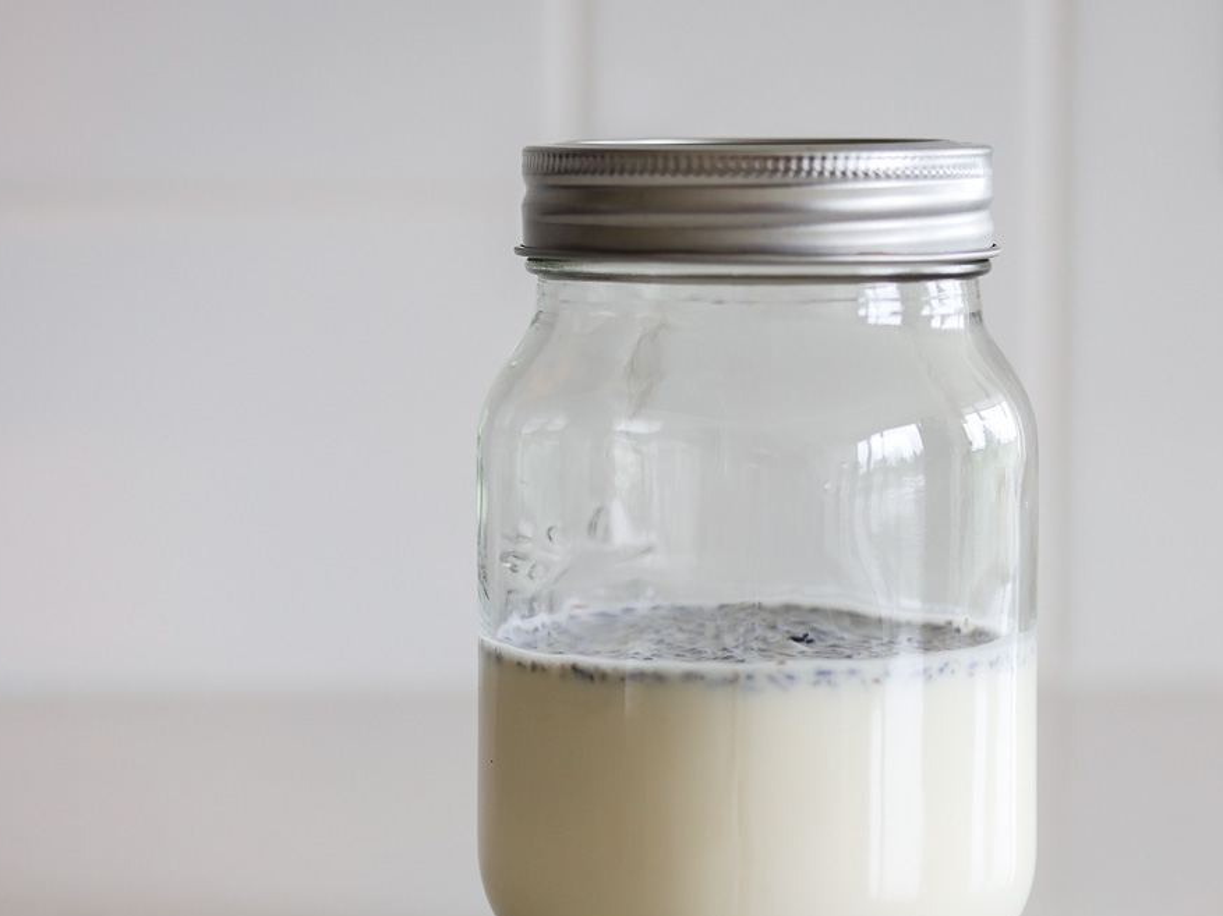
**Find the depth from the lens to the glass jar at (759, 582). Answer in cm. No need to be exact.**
45 cm

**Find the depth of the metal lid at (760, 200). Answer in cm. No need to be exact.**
41 cm

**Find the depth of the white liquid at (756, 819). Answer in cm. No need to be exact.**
42 cm

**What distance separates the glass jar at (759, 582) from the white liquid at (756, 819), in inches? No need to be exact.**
2 in

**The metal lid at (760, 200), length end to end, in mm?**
67 mm

